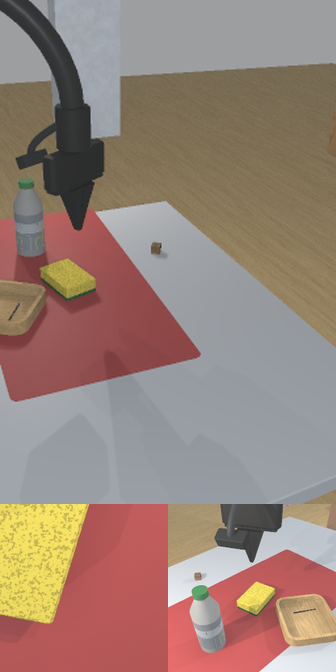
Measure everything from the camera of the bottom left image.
Guess how far pixel <32, 529> is from the lens. (Unit: inches) Just the number.
8.0
From this vantage point, how far off is the sponge at <17, 520>? (Unit: inches) Just the number.
7.9
Less than 19 inches between the lens and pixel <155, 532>? Reply YES or NO.
YES.
distance camera pixel <142, 646>
(Unit: inches) Just the number.
11.3
Estimate how far from the lens pixel <123, 512> is. (Unit: inches) Just the number.
9.3
Work out how far pixel <157, 585> is from pixel <142, 646>. (Unit: inches) Just the number.
1.9
Pixel <132, 574> — depth? (Unit: inches) Just the number.
10.1
